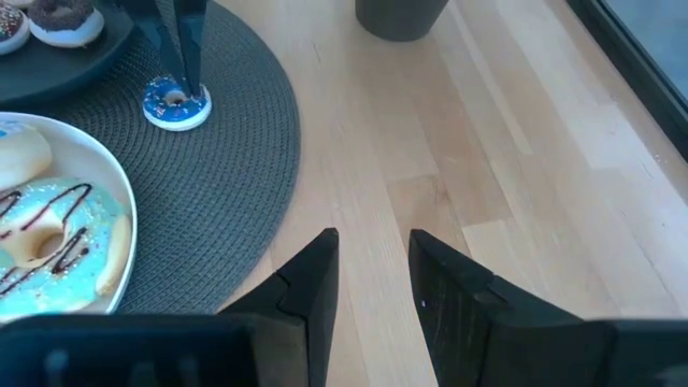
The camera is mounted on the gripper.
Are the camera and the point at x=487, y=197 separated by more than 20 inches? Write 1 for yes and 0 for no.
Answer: 0
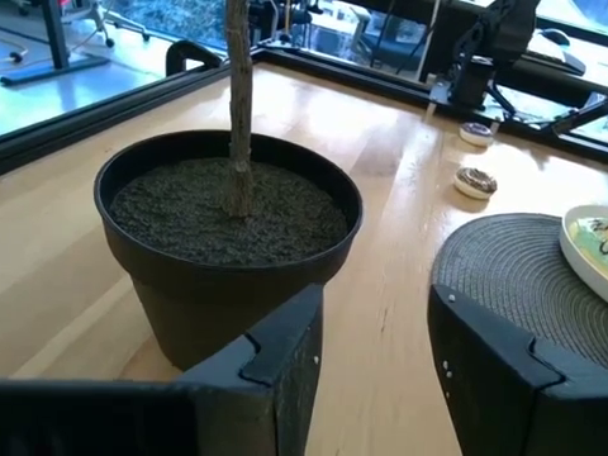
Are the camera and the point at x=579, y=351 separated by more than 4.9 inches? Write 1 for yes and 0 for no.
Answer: 1
